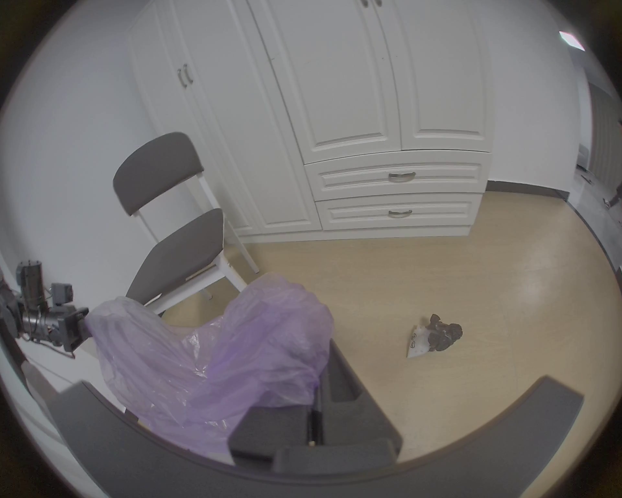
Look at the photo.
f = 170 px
[INFO] farther item, point (432, 230) vs point (360, 156): Point (432, 230)
[INFO] farther item, point (433, 345) vs point (450, 252): Point (450, 252)
[INFO] farther item, point (160, 264) vs point (424, 219): Point (424, 219)
[INFO] point (211, 262) z distance from camera: 395mm
